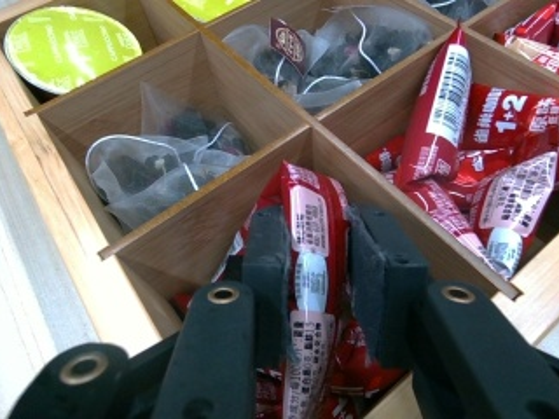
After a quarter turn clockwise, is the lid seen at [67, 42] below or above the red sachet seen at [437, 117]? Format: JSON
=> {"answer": "above"}
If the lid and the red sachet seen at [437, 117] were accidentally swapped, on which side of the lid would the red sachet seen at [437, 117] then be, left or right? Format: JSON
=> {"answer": "left"}
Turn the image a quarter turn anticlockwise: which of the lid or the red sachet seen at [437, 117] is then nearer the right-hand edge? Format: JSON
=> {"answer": "the red sachet"}
